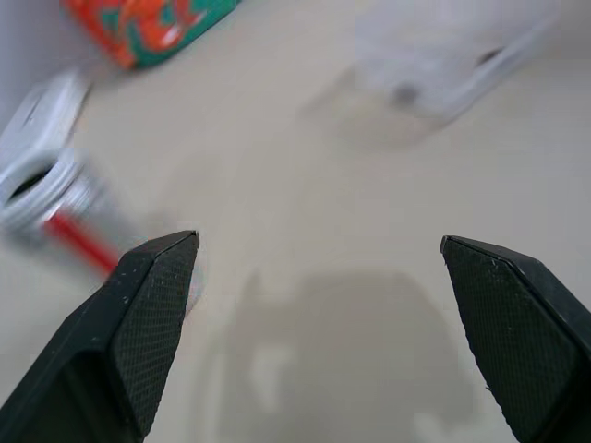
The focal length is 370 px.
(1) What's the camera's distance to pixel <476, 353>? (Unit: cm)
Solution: 8.3 centimetres
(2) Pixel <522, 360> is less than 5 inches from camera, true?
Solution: yes
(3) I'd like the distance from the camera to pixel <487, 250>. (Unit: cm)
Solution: 8.3 centimetres
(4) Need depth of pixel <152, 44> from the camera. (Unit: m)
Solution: 0.446 metres
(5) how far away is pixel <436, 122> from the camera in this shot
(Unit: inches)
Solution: 8.8 inches
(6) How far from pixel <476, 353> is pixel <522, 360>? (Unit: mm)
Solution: 15 millimetres
